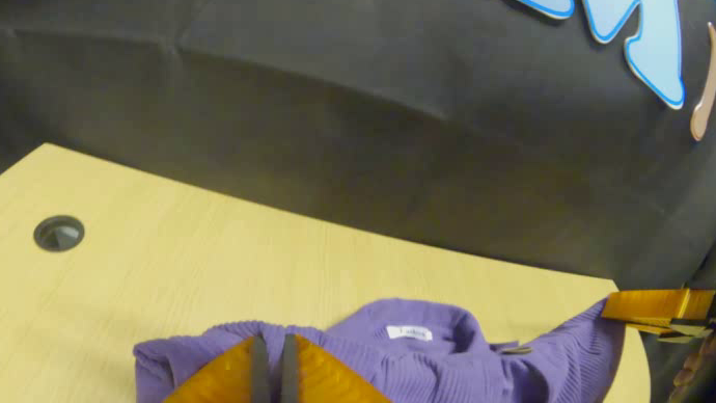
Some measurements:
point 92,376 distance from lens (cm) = 15.2
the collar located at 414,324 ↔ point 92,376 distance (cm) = 28.4
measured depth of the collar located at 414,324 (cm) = 30.2
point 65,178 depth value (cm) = 29.9
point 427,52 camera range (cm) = 31.4
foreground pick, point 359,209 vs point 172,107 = point 172,107
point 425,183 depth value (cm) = 40.8
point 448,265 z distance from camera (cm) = 44.2
